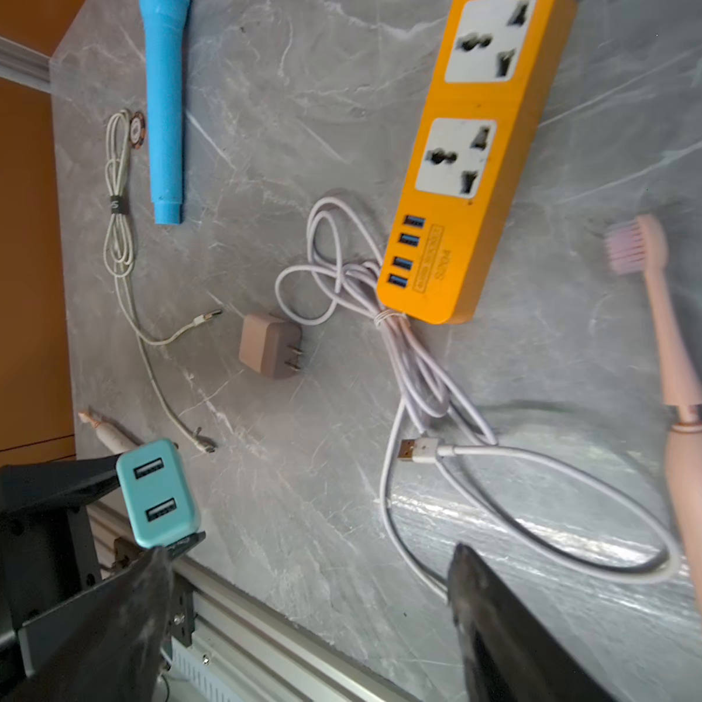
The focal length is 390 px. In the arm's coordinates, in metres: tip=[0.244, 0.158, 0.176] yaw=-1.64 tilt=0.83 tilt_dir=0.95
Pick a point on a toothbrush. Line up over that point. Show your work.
Toothbrush: pixel (691, 463)
Going straight down, the gripper lands at: (519, 428)
Error right in the image ~ 0.067 m
Error up in the image ~ 0.003 m
Image right, in the arm's axes = (cos(yaw), sin(yaw)) = (cos(-1.64), sin(-1.64)) = (-0.069, -0.998)
Image up, in the arm's axes = (-sin(yaw), cos(yaw)) = (0.998, -0.069)
Move = error right * image right + error up * image up = 0.067 * (-0.069, -0.998) + 0.003 * (0.998, -0.069) = (-0.002, -0.067) m
Target = tip + move = (0.244, 0.158) + (-0.002, -0.067) = (0.242, 0.091) m
Distance to move = sqrt((-0.002)**2 + (-0.067)**2) = 0.067 m
Lined up already (within 0.02 m)? 0.067 >= 0.02, so no
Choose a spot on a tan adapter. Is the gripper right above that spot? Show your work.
Tan adapter: pixel (268, 345)
Going straight down, the gripper lands at: (519, 428)
Error right in the image ~ -0.171 m
Error up in the image ~ 0.035 m
Image right, in the arm's axes = (cos(yaw), sin(yaw)) = (cos(-1.64), sin(-1.64)) = (-0.069, -0.998)
Image up, in the arm's axes = (-sin(yaw), cos(yaw)) = (0.998, -0.069)
Move = error right * image right + error up * image up = -0.171 * (-0.069, -0.998) + 0.035 * (0.998, -0.069) = (0.047, 0.168) m
Target = tip + move = (0.244, 0.158) + (0.047, 0.168) = (0.291, 0.326) m
Distance to move = sqrt(0.047**2 + 0.168**2) = 0.174 m
Lined up (within 0.02 m)? 0.174 >= 0.02, so no
